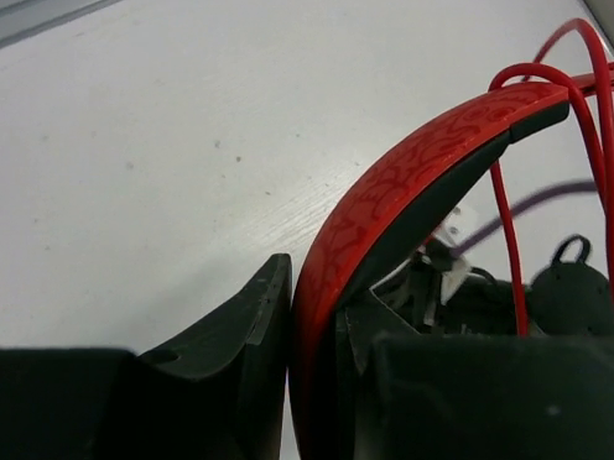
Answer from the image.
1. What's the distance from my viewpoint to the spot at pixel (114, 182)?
Roughly 48.3 centimetres.
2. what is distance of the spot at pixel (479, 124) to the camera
It's 10.3 centimetres away.
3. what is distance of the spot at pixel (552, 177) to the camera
Approximately 59.9 centimetres.
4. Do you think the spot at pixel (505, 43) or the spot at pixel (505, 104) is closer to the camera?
It looks like the spot at pixel (505, 104) is nearer.
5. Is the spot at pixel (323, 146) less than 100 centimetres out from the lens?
yes
